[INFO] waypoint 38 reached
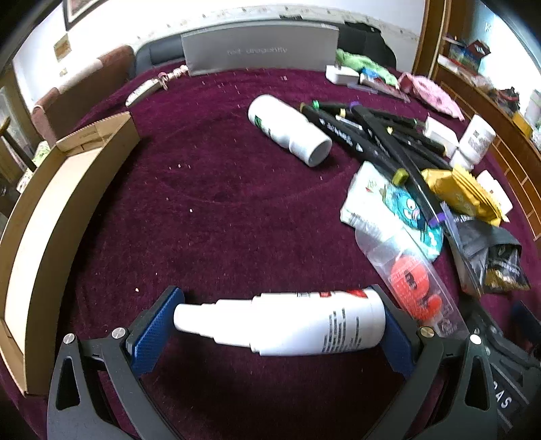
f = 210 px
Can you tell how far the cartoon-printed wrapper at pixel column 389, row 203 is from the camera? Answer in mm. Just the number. 123
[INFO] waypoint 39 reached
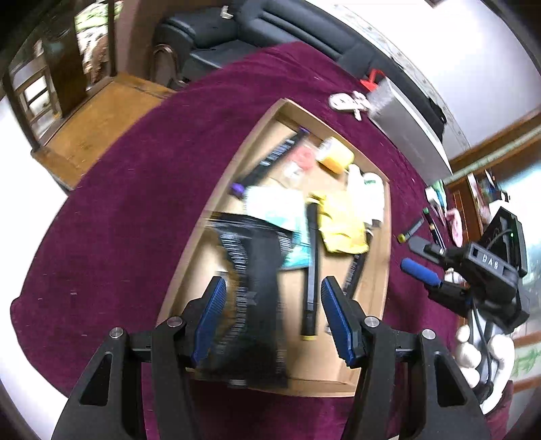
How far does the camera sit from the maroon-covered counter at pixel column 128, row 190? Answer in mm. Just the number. 147
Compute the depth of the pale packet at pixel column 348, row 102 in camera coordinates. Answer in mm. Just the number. 364
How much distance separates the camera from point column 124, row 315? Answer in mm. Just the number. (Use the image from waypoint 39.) 122
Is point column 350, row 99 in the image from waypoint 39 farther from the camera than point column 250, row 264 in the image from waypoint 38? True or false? True
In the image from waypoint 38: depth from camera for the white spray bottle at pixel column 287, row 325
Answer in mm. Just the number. 81
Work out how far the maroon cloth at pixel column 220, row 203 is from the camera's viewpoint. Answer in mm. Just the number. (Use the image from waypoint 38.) 149
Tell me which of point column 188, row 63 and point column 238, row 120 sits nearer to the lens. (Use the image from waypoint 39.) point column 238, row 120
